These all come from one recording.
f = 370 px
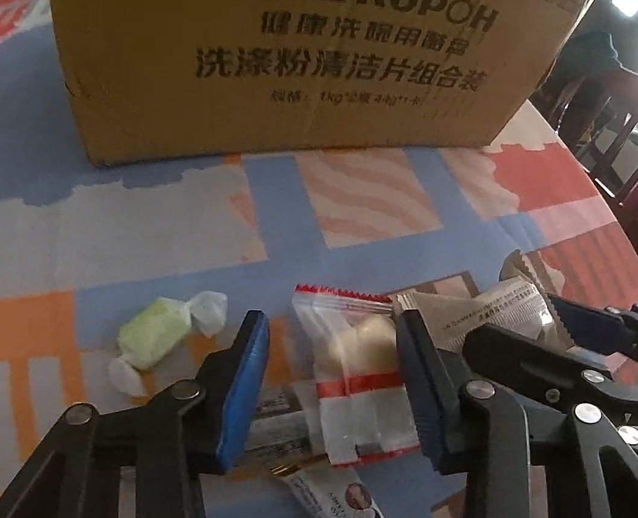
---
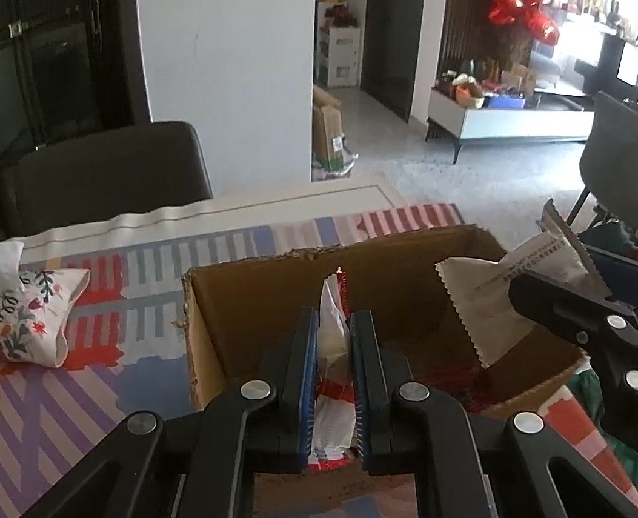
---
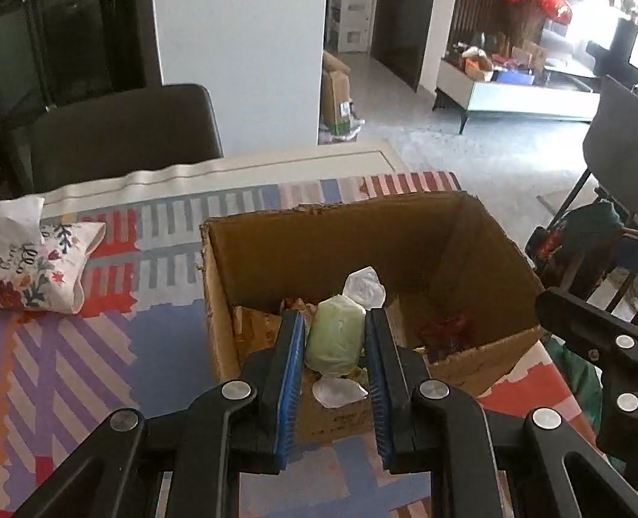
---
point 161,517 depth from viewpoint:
9.7 inches
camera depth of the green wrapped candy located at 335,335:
4.8 inches
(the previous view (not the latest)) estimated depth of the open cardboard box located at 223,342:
11.7 inches
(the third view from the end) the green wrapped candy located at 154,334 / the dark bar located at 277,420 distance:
1.9 inches
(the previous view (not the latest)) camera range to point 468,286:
5.8 inches
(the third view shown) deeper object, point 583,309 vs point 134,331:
Point 134,331
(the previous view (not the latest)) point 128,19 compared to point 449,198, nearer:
Point 128,19
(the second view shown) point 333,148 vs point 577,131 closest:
Point 333,148
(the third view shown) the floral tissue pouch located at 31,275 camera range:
13.3 inches
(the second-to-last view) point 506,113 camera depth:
80.3 inches
